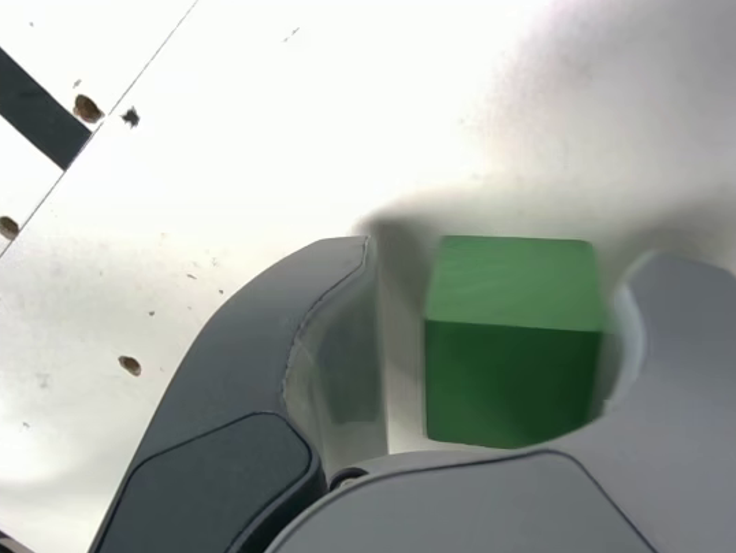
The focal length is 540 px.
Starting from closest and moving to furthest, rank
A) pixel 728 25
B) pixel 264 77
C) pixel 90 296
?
1. pixel 728 25
2. pixel 264 77
3. pixel 90 296

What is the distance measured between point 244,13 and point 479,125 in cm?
6.4

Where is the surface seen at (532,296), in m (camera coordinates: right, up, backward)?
(0.037, -0.004, -0.118)

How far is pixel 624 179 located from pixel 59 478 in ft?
1.00

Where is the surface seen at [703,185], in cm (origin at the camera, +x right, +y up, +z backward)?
(8.1, 2.2, -12.7)

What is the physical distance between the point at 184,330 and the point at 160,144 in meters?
0.07

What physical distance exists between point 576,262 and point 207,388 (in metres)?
0.09

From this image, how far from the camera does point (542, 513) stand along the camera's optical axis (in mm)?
53

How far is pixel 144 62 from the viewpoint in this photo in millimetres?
144

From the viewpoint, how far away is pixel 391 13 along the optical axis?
0.12 m

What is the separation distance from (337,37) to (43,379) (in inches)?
7.97

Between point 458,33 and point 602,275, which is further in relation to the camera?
point 602,275

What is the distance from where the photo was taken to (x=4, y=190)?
180mm

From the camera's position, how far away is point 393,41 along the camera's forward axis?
127mm

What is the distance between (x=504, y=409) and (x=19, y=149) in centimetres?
16.5

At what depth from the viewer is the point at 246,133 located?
148 mm

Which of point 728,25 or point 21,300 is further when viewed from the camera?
point 21,300

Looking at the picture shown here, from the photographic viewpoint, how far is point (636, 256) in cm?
14.1

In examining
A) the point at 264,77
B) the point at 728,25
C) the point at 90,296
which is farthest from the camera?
the point at 90,296

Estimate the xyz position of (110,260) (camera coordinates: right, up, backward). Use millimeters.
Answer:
(-90, 5, -186)

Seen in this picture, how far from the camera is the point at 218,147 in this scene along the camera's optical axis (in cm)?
15.3

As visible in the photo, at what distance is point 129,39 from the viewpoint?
14.1 cm

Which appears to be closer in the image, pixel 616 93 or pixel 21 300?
pixel 616 93
